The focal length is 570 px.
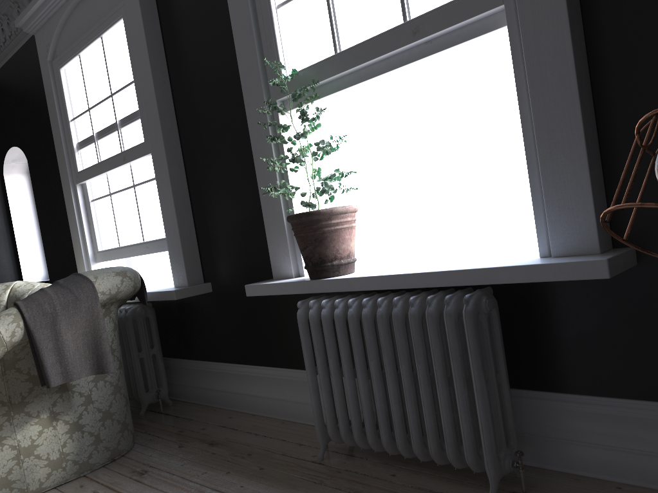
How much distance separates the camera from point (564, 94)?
2.07 m

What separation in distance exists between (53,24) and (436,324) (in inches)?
174

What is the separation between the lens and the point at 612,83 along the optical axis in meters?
2.09

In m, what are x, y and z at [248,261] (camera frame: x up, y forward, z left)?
(-0.10, 3.71, 0.53)

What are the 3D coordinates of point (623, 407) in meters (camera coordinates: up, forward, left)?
(-0.62, 2.19, -1.13)

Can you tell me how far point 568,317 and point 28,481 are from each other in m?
2.80

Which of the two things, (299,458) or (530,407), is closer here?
(530,407)

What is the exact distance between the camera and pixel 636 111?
6.70 feet

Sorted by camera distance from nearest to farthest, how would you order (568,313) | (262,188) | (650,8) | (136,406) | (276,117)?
(650,8) < (568,313) < (262,188) < (276,117) < (136,406)

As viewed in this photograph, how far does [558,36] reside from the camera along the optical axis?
2062mm

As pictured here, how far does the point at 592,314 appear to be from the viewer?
88.1 inches

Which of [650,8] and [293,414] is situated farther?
[293,414]

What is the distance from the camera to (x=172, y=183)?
13.1 ft

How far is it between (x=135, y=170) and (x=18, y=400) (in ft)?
6.83

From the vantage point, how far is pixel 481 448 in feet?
7.63

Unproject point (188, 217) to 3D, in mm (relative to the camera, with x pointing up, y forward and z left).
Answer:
(207, 4055, 993)

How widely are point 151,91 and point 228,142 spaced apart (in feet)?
2.53

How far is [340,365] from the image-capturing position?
2.91 metres

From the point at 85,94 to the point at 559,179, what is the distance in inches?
160

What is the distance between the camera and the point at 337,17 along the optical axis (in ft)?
9.26

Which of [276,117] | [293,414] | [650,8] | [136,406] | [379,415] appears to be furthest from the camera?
[136,406]

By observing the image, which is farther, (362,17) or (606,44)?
(362,17)

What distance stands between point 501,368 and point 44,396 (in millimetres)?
2381
